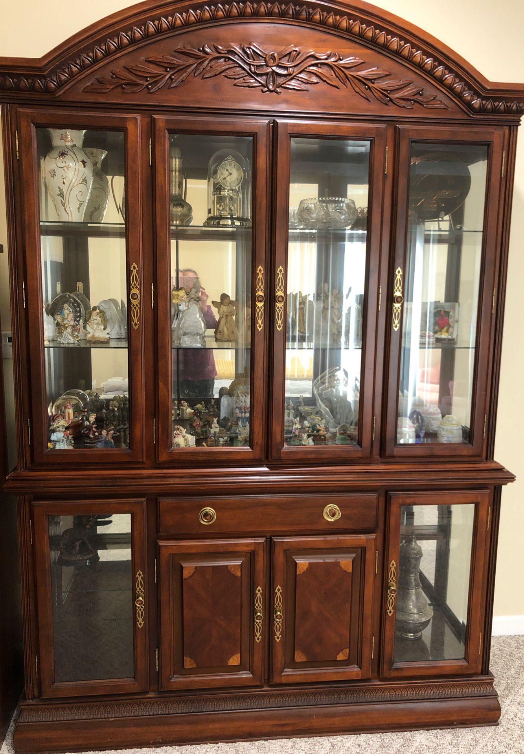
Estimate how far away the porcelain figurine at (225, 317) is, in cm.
185.7
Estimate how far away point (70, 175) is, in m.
1.738
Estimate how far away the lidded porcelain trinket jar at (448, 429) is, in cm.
194.6
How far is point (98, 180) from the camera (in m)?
1.769
